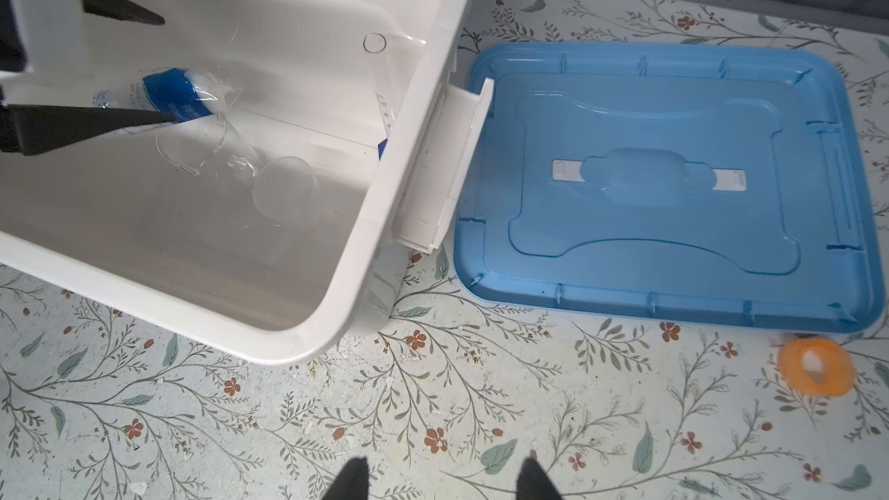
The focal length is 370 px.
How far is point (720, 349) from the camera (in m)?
0.30
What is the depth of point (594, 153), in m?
0.35
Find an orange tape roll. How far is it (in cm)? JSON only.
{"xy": [830, 383], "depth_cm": 27.3}
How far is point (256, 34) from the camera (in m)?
0.32
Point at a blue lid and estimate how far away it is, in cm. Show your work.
Location: (667, 191)
Opposite edges: (665, 318), (689, 45)
Apparent size = √((689 − 665)² + (318 − 45)²) = 274 px
Actual size ≈ 24.5 cm
Distance from the camera = focal length × actual size ÷ apparent size = 370 × 24.5 ÷ 274 = 33.1 cm
